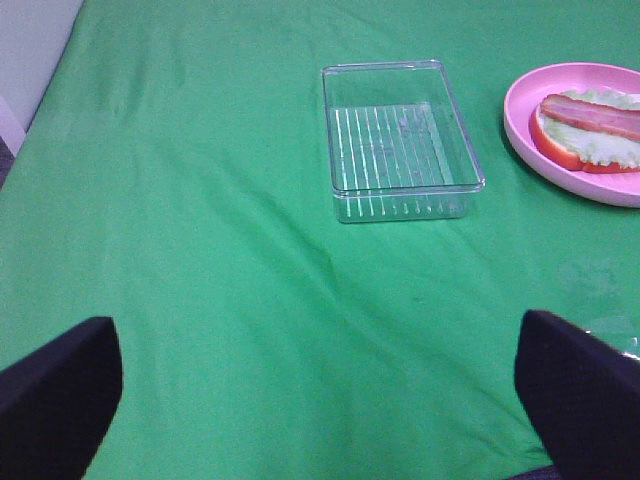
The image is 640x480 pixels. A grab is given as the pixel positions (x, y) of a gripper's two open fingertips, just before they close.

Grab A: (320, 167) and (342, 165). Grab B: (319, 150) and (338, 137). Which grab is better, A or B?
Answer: A

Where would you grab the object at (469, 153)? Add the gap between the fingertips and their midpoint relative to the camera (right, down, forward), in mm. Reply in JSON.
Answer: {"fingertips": [[424, 135], [476, 127]], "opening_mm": 56, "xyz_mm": [138, -90, 517]}

